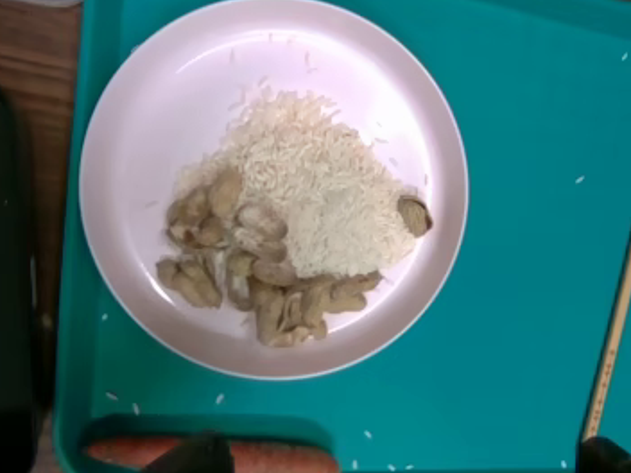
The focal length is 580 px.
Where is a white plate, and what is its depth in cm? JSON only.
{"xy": [285, 43], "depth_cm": 28.5}
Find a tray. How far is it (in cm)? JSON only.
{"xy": [445, 421], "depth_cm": 34.8}
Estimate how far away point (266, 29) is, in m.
0.279
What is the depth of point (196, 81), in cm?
27.6
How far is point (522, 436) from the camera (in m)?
0.365
